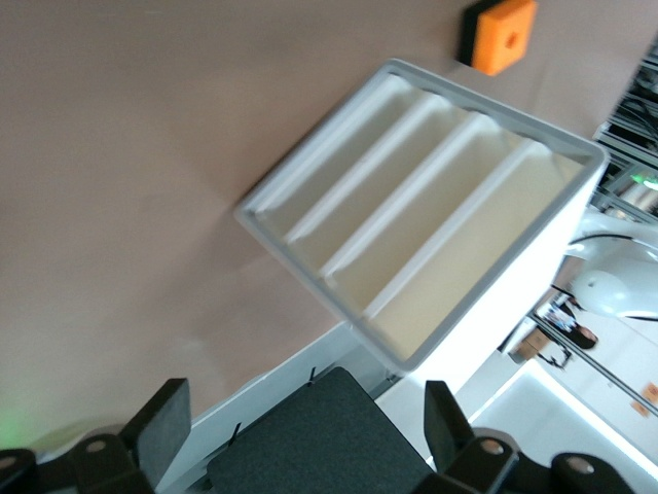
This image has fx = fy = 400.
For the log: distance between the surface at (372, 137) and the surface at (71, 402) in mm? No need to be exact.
About 534 mm.
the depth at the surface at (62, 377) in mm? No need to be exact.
About 495 mm.
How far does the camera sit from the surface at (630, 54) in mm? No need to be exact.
About 1041 mm.
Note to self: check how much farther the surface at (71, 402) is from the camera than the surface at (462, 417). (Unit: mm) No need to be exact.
About 411 mm.
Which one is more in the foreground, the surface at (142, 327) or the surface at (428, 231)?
The surface at (428, 231).
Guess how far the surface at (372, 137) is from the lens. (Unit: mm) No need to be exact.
About 508 mm.
